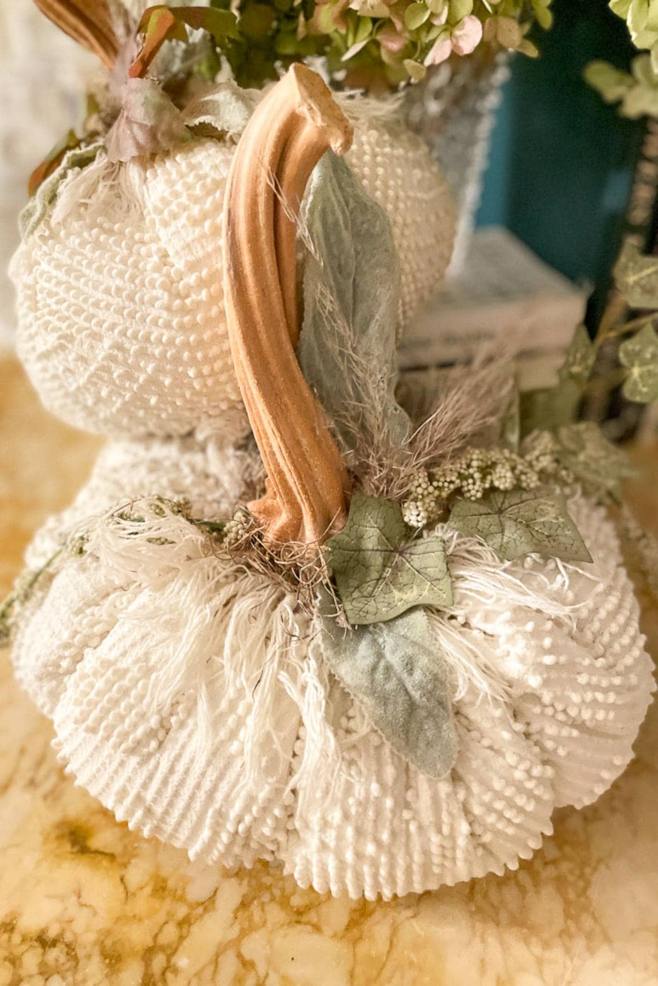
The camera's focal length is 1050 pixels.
**Question:** Give me the depth of the spot at (480, 578).
1: 39.9 cm
2: 20.8 cm
**Answer:** 1

**Question:** Give me the depth of the white fabric pumpkin at (169, 281).
1: 19.8 cm
2: 81.9 cm
3: 9.7 cm
4: 40.3 cm
**Answer:** 4

**Question:** Give me the depth of the green fabric leaf at (351, 308).
1: 40.4 cm
2: 60.4 cm
3: 27.0 cm
**Answer:** 1

**Question:** Give me the depth of the tan-brown pumpkin stem at (275, 306).
1: 83.4 cm
2: 38.0 cm
3: 183.2 cm
**Answer:** 2

**Question:** Give me the depth of the book at (499, 309).
1: 12.4 cm
2: 5.7 cm
3: 26.7 cm
4: 57.4 cm
**Answer:** 4

**Question:** Give me the depth of the white berry cluster at (481, 477).
1: 63.2 cm
2: 42.9 cm
**Answer:** 2

**Question:** distance camera the spot at (50, 473)
1: 64.9 cm
2: 31.5 cm
3: 15.3 cm
**Answer:** 1

**Question:** What depth does the camera see the spot at (156, 541) at?
1: 41.3 cm
2: 76.5 cm
**Answer:** 1

